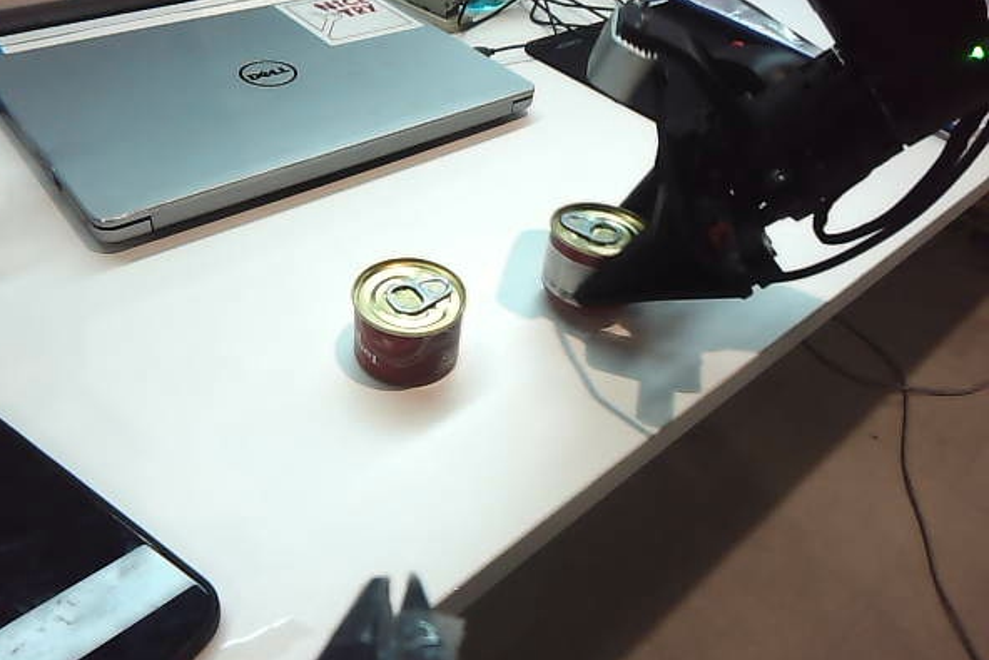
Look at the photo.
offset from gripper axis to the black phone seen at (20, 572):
Left 15 cm and down 13 cm
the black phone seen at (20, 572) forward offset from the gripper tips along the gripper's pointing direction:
12 cm
